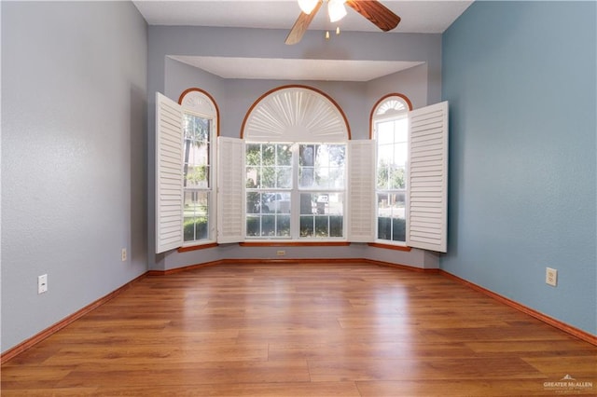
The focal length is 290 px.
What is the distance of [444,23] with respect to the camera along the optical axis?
340 cm

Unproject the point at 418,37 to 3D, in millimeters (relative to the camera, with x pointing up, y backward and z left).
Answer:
(1961, -3582, -1461)

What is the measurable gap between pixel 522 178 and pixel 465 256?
107 centimetres

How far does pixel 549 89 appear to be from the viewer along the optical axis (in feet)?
7.24

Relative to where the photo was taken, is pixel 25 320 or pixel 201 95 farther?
pixel 201 95

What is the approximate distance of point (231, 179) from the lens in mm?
4008

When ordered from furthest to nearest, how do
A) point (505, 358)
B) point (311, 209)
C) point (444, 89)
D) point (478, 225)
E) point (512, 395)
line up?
point (311, 209)
point (444, 89)
point (478, 225)
point (505, 358)
point (512, 395)

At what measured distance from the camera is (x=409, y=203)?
368 centimetres

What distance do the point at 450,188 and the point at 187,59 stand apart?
3471 mm

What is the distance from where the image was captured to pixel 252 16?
3254 millimetres

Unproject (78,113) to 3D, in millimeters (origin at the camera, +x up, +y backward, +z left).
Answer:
(660, -2271, 1698)

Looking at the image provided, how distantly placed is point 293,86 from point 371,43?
1.15m

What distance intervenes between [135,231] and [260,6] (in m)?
2.73

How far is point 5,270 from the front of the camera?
1.67 m

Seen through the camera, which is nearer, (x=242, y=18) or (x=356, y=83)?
(x=242, y=18)

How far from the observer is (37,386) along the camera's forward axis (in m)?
1.47

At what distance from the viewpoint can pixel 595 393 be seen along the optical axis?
1444 millimetres

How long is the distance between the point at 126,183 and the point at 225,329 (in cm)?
186

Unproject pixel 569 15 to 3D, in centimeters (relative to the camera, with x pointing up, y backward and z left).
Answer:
(128, -206, -190)

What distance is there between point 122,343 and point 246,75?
3.35 metres

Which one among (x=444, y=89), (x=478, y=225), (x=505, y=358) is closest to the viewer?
(x=505, y=358)

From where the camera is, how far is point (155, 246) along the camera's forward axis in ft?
11.0

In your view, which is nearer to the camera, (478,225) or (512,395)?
(512,395)
